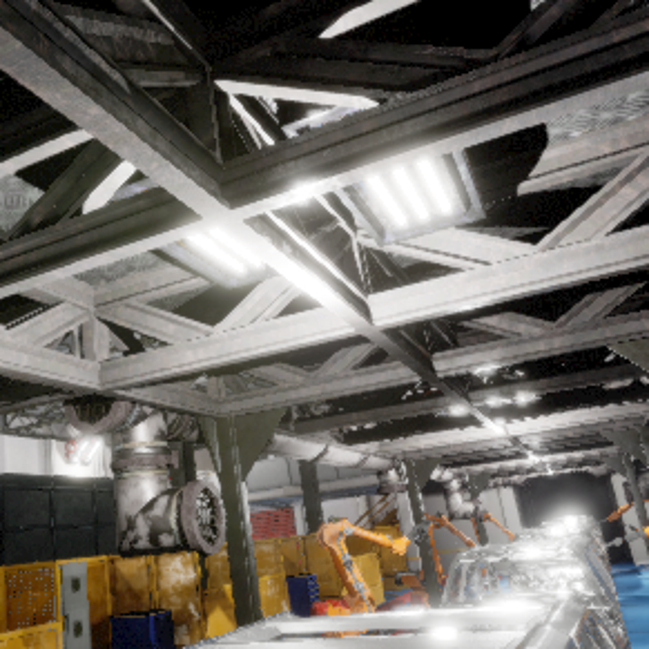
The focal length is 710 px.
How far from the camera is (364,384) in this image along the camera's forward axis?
649 cm

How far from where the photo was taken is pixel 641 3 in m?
2.34

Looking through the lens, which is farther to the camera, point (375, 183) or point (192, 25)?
point (375, 183)

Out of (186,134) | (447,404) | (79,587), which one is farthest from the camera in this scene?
(79,587)

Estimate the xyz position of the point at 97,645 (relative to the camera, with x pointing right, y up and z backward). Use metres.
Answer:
(-4.18, -5.84, -12.45)

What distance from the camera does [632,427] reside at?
43.5 feet

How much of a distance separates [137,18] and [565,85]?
1.34 meters

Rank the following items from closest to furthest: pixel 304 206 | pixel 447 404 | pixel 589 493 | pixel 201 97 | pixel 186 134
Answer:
pixel 186 134 < pixel 201 97 < pixel 304 206 < pixel 447 404 < pixel 589 493

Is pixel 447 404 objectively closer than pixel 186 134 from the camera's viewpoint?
No

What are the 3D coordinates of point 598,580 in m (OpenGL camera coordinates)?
(3.01, -2.93, -9.02)

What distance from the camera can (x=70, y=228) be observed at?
2.81m

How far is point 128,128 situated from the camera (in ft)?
6.39

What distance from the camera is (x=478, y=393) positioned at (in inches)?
322

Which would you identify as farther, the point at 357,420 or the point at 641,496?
the point at 641,496

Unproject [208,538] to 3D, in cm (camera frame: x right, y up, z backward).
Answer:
(-96, -170, -561)

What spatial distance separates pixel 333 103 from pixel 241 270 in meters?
1.92

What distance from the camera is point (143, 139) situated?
2.03 metres

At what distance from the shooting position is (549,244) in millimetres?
4243

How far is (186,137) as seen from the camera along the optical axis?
235 centimetres

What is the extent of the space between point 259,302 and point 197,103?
219 cm

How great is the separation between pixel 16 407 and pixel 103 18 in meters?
3.84

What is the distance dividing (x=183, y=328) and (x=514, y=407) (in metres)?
6.18

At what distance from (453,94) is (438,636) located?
197 cm
